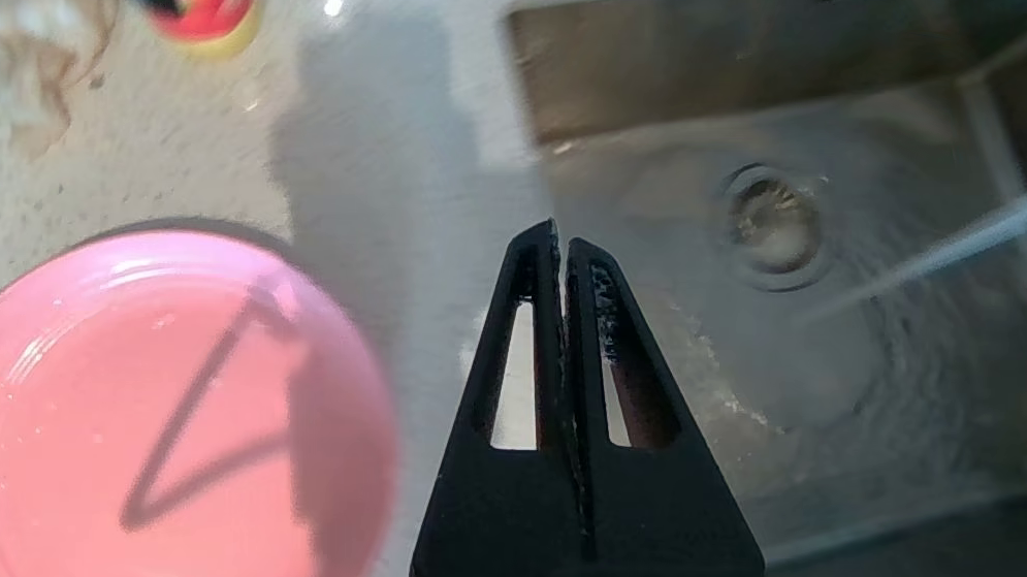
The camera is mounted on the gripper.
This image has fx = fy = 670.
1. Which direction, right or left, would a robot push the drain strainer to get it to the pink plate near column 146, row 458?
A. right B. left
B. left
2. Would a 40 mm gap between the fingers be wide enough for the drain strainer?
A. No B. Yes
A. No
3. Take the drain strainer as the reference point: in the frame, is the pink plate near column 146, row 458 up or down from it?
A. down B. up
A. down
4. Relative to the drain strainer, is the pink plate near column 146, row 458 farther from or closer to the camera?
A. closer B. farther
A. closer
